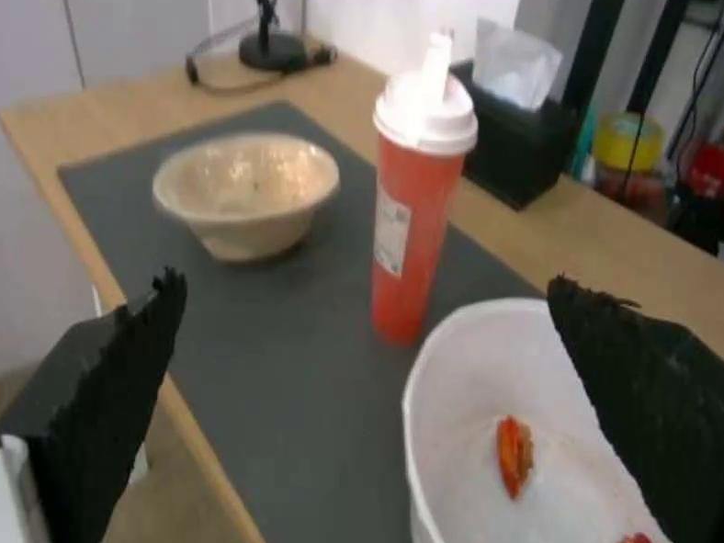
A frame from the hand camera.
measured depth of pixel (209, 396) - 0.406 m
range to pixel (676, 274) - 0.615 m
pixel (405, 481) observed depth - 0.374 m
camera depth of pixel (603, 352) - 0.103 m
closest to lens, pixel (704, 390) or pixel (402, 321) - pixel (704, 390)
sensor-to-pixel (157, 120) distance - 0.733 m
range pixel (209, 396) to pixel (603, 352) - 0.368 m
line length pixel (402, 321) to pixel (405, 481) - 0.128 m
